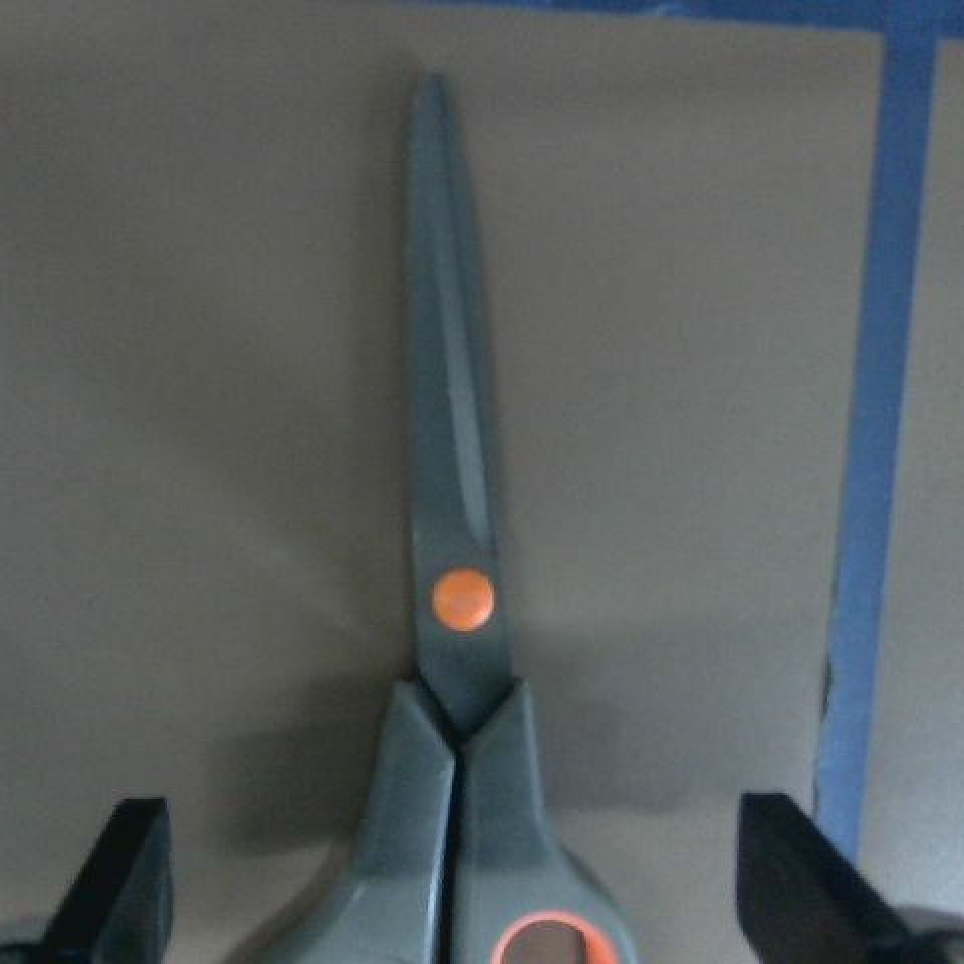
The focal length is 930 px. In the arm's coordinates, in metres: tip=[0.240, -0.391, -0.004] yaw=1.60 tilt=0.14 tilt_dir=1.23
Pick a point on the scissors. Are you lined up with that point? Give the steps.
Scissors: at (456, 872)
Where the gripper would land: (446, 818)
Gap right in the image ~ 0.002 m
Gap up in the image ~ -0.009 m
Image right, in the arm's axes = (cos(yaw), sin(yaw)) = (cos(1.60), sin(1.60)) = (-0.029, 1.000)
Image up, in the arm's axes = (-sin(yaw), cos(yaw)) = (-1.000, -0.029)
Move = gap right * image right + gap up * image up = 0.002 * (-0.029, 1.000) + (-0.009) * (-1.000, -0.029) = (0.009, 0.002) m
Goal = tip + move = (0.240, -0.391) + (0.009, 0.002) = (0.249, -0.389) m
Length of the move = sqrt(0.009**2 + 0.002**2) = 0.009 m
Lined up (within 0.02 m)? 0.009 < 0.02, so yes
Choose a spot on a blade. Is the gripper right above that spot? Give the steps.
Blade: at (464, 671)
Where the gripper would land: (446, 818)
Gap right in the image ~ 0.004 m
Gap up in the image ~ 0.026 m
Image right, in the arm's axes = (cos(yaw), sin(yaw)) = (cos(1.60), sin(1.60)) = (-0.029, 1.000)
Image up, in the arm's axes = (-sin(yaw), cos(yaw)) = (-1.000, -0.029)
Move = gap right * image right + gap up * image up = 0.004 * (-0.029, 1.000) + 0.026 * (-1.000, -0.029) = (-0.026, 0.003) m
Goal = tip + move = (0.240, -0.391) + (-0.026, 0.003) = (0.214, -0.388) m
Length of the move = sqrt((-0.026)**2 + 0.003**2) = 0.026 m
Lined up (within 0.02 m)? 0.026 >= 0.02, so no
